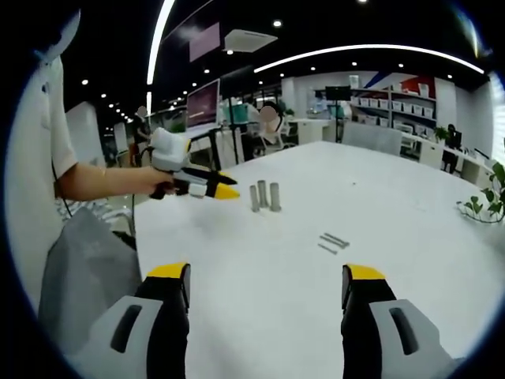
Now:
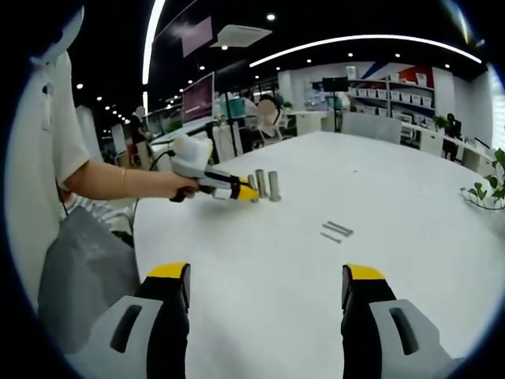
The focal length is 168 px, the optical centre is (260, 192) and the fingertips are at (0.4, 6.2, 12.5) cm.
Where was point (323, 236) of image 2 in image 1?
[320, 247]
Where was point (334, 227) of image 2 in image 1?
[331, 238]
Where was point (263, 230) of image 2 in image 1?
[263, 238]
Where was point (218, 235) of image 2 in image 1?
[219, 241]
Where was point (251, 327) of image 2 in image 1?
[250, 330]
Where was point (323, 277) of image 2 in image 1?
[319, 286]
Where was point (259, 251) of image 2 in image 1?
[258, 258]
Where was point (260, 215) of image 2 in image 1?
[261, 224]
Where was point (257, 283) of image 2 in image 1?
[256, 288]
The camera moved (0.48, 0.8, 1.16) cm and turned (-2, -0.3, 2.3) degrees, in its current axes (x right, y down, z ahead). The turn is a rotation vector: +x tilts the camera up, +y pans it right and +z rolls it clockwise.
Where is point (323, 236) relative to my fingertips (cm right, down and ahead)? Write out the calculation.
Same point in image 1: (320, 247)
Lens distortion: small
With the camera's turn undone = (320, 247) rotated by (2, 0.3, -2.3) degrees = (322, 238)
Disparity in y = 238 − 236 = 2 px, too small to triangulate
Depth by eye ≈ 25.3 cm
Right of the camera ≈ 10.1 cm
Down from the camera ≈ 7.1 cm
From the fingertips = (right, down, depth) − fingertips = (10.1, 7.1, 25.3) − (0.4, 6.2, 12.5) = (9.7, 0.9, 12.8) cm
Between the fingers? no
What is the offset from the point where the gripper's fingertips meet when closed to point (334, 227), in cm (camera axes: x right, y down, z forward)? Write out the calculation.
Same point in image 1: (331, 238)
Lens distortion: small
With the camera's turn undone = (331, 238) rotated by (2, 0.3, -2.3) degrees = (333, 229)
Disparity in y = 229 − 227 = 2 px, too small to triangulate
Depth by eye ≈ 26.7 cm
Right of the camera ≈ 12.9 cm
Down from the camera ≈ 6.0 cm
From the fingertips = (right, down, depth) − fingertips = (12.9, 6.0, 26.7) − (0.4, 6.2, 12.5) = (12.5, -0.2, 14.2) cm
Between the fingers? no
